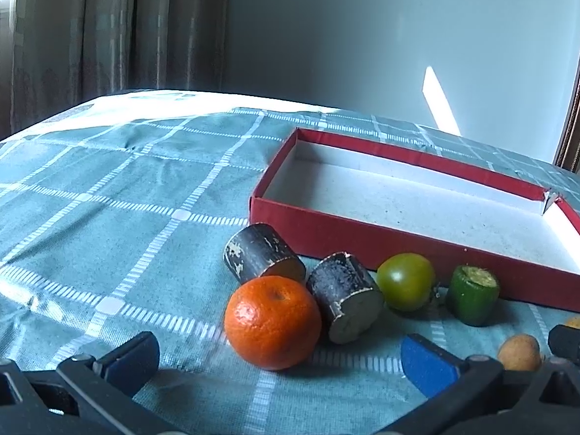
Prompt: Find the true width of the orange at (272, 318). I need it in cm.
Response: 4.3

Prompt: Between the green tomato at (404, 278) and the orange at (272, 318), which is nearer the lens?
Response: orange

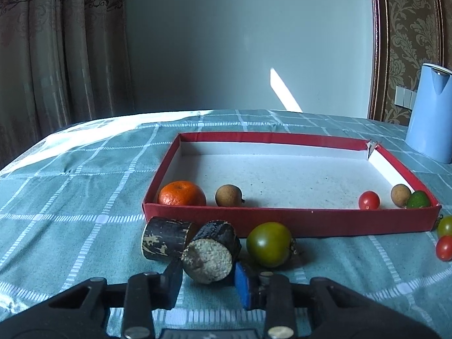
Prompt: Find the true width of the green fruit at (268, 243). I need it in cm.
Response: 3.3

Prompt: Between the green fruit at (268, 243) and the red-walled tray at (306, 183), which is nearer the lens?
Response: green fruit

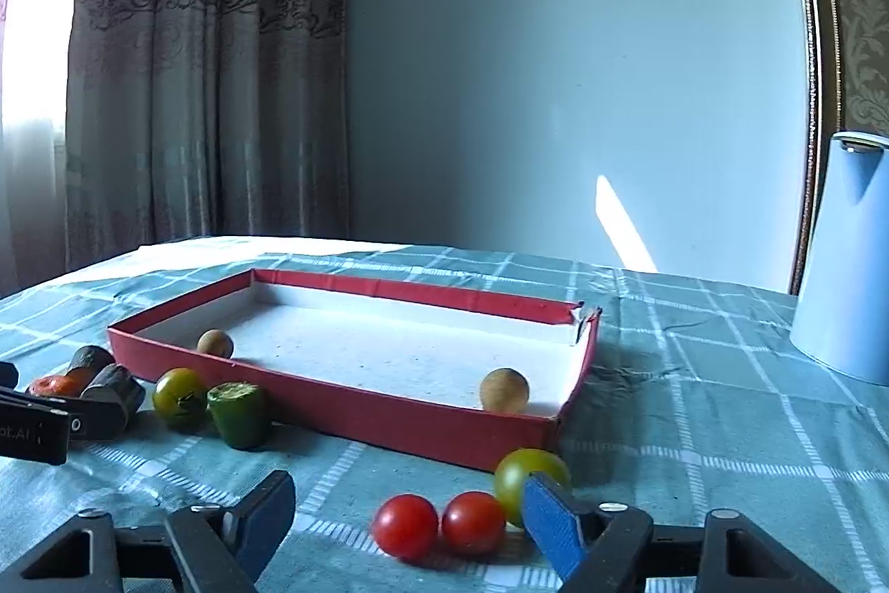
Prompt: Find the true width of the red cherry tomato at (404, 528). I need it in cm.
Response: 2.5

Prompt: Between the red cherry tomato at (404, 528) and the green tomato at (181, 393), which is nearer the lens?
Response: red cherry tomato

